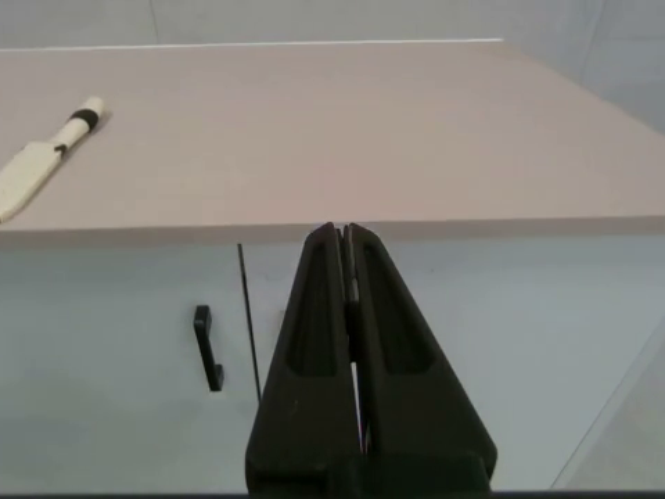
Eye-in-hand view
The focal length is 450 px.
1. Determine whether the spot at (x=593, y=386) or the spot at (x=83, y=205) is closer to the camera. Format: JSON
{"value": "spot at (x=83, y=205)"}
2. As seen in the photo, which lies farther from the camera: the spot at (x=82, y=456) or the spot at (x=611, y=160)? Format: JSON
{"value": "spot at (x=82, y=456)"}
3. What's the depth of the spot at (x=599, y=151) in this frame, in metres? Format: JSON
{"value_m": 0.464}
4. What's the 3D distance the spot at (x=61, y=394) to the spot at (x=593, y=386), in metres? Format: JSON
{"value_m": 0.600}
